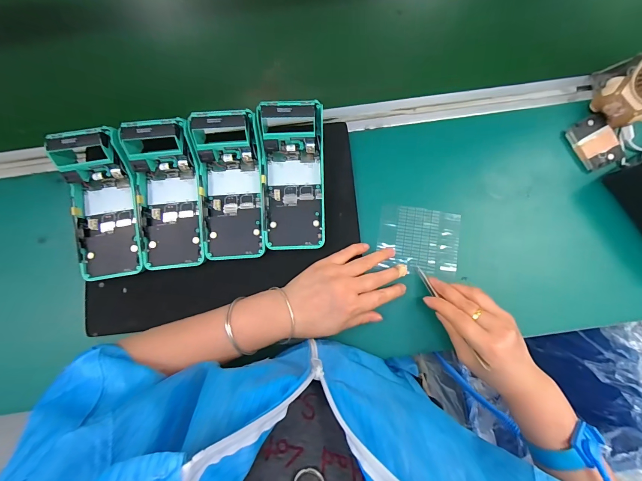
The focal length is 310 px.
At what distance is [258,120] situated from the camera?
0.361m

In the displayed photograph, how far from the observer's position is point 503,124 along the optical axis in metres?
0.430

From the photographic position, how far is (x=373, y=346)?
0.379 m

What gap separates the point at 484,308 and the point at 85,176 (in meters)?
0.489

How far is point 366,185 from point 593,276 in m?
0.331

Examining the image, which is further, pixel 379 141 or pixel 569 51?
pixel 569 51

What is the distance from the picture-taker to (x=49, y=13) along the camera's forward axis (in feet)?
2.467

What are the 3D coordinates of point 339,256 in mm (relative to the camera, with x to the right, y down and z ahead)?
(22, 19, 375)

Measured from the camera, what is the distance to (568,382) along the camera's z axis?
59.9 cm

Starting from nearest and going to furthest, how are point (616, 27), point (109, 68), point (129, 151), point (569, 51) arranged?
1. point (129, 151)
2. point (616, 27)
3. point (569, 51)
4. point (109, 68)

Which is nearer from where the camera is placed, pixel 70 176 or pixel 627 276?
pixel 70 176

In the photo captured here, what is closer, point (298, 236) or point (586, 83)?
point (298, 236)

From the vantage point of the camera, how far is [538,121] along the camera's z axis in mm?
426

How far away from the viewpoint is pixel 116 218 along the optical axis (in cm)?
38.3

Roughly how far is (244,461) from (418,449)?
0.122 metres

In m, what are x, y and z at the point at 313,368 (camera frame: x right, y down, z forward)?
(-0.007, 0.112, 0.270)

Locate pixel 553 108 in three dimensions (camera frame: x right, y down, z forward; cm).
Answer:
(32.3, -18.3, 42.9)

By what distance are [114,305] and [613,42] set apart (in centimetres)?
85.4

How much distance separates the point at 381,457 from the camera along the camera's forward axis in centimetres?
20.7

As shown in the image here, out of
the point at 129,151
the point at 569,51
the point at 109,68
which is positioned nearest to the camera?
the point at 129,151

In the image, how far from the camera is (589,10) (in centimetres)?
51.6

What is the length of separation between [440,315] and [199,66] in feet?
4.332

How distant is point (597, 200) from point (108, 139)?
617 mm
